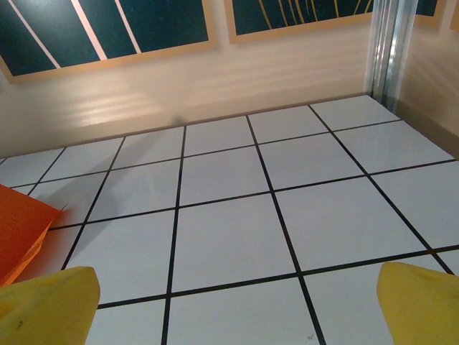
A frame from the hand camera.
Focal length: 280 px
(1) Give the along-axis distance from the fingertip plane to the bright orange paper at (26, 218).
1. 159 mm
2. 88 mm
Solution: 1
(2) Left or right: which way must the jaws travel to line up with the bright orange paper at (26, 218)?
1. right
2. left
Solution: 2
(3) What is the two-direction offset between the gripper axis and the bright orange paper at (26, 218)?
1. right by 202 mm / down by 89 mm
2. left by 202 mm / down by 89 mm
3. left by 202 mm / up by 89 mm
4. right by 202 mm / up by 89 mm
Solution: 2
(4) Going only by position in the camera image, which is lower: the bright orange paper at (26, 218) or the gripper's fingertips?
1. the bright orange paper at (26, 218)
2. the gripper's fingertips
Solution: 2
